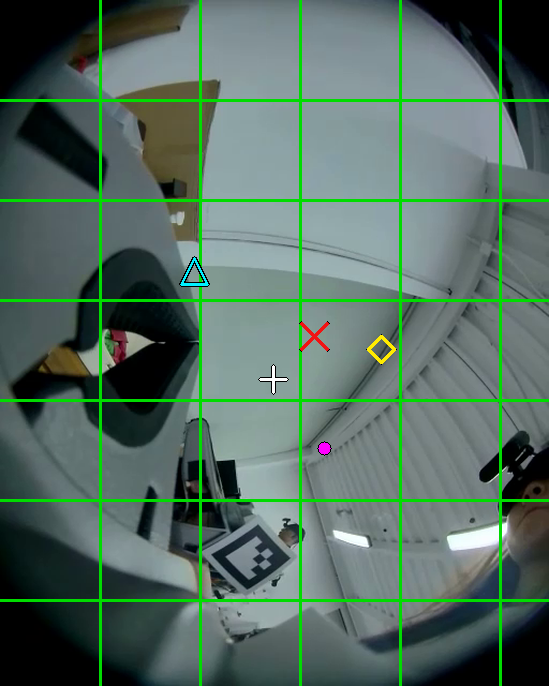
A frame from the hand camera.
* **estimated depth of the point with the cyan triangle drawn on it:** 0.72 metres
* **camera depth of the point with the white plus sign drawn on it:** 1.43 metres
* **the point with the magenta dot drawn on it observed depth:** 2.97 metres
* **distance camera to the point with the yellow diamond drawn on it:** 1.53 metres
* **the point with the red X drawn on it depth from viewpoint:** 1.19 metres
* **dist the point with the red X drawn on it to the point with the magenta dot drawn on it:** 2.98 metres
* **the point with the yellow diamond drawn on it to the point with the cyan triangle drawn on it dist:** 1.77 metres
